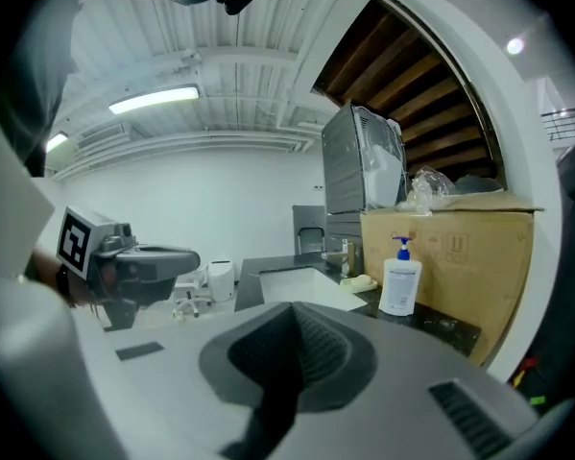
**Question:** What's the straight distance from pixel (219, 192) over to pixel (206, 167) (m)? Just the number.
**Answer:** 0.56

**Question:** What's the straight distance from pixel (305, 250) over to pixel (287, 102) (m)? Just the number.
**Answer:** 2.37

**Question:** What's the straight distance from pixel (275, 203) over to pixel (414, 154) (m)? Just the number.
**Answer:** 2.38

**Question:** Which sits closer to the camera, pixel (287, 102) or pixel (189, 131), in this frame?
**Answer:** pixel (287, 102)

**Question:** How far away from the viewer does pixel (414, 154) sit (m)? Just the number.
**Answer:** 1.47

